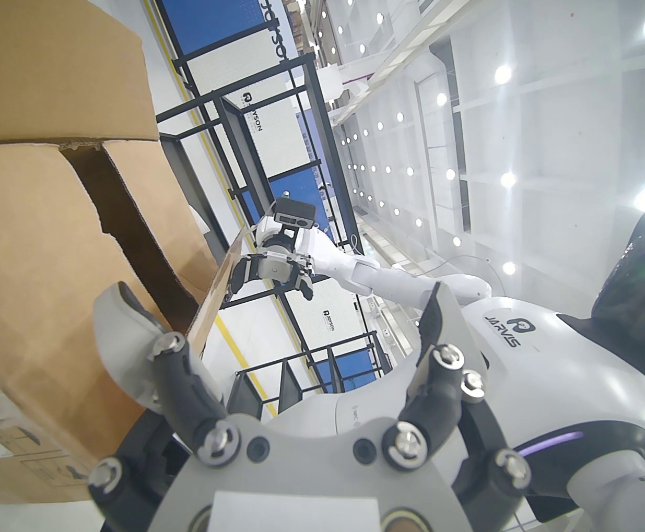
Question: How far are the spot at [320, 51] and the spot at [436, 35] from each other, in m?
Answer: Approximately 2.30 m

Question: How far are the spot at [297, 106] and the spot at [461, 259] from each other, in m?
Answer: Approximately 4.46 m

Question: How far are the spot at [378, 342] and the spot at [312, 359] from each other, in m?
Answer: Approximately 2.26 m

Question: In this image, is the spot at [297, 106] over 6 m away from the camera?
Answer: No

